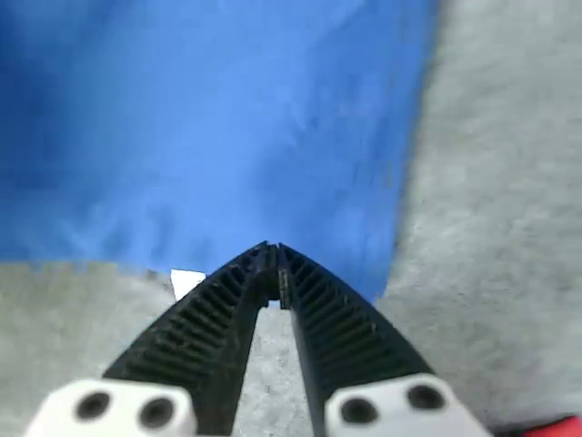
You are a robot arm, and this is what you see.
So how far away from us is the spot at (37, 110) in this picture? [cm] About 16.5 centimeters.
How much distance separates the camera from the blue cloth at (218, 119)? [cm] About 16.1 centimeters.
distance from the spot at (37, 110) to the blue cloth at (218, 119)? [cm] About 7.3 centimeters.
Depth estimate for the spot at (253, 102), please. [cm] About 15.7 centimeters.
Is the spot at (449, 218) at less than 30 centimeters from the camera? Yes.
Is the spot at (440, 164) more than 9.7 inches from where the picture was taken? No.
